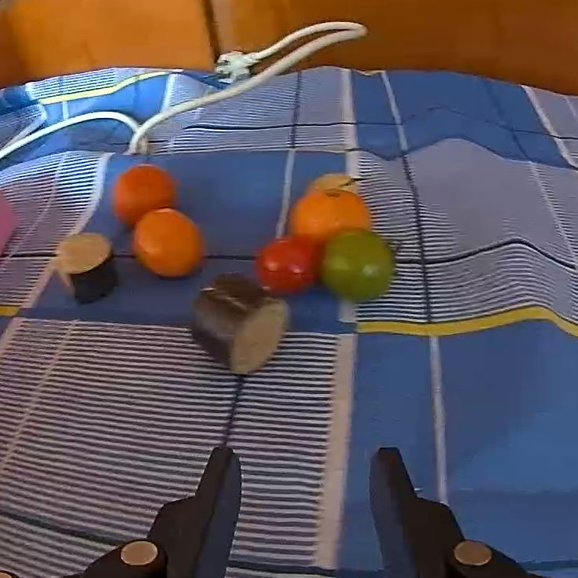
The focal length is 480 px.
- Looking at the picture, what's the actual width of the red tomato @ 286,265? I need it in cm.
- ~3.0 cm.
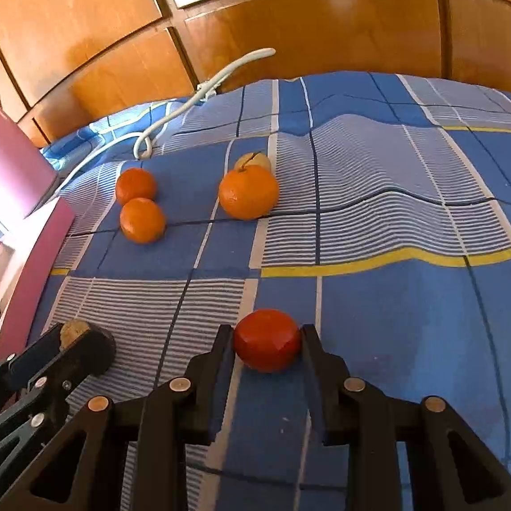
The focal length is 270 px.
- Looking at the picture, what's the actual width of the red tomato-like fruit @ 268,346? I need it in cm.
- ~2.8 cm.
